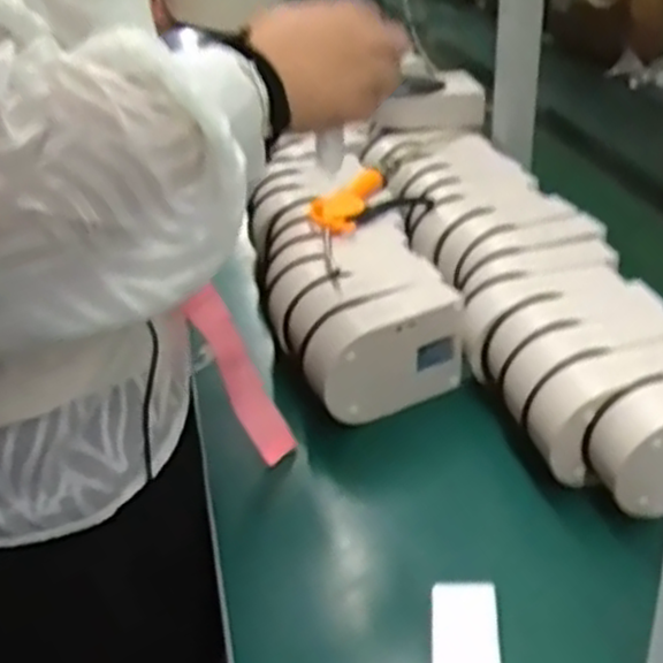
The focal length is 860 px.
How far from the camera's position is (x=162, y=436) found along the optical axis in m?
0.627

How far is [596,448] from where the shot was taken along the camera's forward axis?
0.594 m

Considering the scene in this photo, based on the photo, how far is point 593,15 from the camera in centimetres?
154.5

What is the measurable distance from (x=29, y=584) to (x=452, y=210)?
1.717ft

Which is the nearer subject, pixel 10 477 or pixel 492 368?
pixel 10 477

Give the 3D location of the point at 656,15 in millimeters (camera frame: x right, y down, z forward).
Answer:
(582, -564, 1545)

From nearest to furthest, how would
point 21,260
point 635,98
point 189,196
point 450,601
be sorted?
point 21,260, point 189,196, point 450,601, point 635,98

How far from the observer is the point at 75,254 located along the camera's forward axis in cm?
42.1

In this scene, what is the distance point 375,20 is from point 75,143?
25.6cm

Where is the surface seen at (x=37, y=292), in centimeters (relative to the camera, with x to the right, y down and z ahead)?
(-14.1, -1.8, 42.1)

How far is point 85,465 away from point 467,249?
0.423 metres

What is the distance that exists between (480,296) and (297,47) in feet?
0.921

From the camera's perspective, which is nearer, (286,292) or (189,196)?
(189,196)

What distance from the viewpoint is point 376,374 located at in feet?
2.346

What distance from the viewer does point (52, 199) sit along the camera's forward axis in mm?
396

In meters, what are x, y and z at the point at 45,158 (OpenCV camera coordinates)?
(-0.125, -0.076, 0.386)

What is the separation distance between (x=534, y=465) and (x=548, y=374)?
0.080 m

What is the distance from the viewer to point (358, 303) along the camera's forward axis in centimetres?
72.8

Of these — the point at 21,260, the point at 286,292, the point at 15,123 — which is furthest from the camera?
the point at 286,292

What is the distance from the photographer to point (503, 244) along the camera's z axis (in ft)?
2.634

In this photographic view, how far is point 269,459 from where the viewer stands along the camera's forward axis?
0.696m

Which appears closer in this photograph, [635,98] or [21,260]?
[21,260]

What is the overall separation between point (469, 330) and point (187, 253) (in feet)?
1.082
